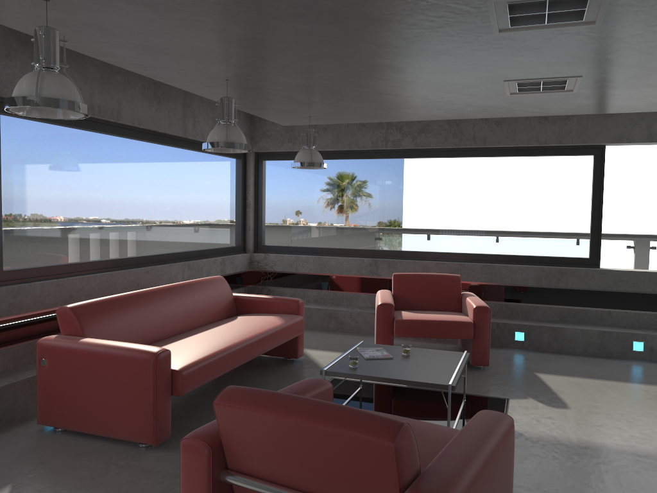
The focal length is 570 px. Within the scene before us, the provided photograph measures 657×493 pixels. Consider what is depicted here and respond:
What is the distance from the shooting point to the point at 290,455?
85.3 inches

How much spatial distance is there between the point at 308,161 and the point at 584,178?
3.48m

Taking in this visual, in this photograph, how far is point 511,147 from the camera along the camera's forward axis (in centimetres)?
721

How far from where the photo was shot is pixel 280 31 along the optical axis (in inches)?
130

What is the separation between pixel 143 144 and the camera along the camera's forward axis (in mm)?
6247

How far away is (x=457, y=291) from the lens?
661cm

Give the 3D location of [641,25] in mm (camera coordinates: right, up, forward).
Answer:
(1702, 1199, 3095)

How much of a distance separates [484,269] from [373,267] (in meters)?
1.48

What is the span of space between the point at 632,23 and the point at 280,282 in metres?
5.96

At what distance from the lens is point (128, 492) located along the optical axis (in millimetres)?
3226

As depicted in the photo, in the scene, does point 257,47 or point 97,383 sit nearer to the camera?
point 257,47

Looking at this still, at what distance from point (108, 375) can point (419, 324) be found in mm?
3114

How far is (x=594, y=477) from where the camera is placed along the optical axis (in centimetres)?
350

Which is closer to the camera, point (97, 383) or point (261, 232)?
point (97, 383)

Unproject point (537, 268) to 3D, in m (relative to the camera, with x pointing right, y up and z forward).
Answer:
(2.60, -0.27, 7.07)

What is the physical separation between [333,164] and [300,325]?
119 inches

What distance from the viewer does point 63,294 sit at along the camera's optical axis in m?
5.05

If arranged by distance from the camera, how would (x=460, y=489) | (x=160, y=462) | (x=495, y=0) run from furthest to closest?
(x=160, y=462) → (x=495, y=0) → (x=460, y=489)

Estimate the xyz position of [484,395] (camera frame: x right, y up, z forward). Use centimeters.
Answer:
(138, -132, 504)

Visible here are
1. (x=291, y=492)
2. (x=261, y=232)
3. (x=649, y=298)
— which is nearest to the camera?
(x=291, y=492)

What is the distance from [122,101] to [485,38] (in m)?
3.79

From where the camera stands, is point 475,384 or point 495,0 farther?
point 475,384

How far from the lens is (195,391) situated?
5.01m
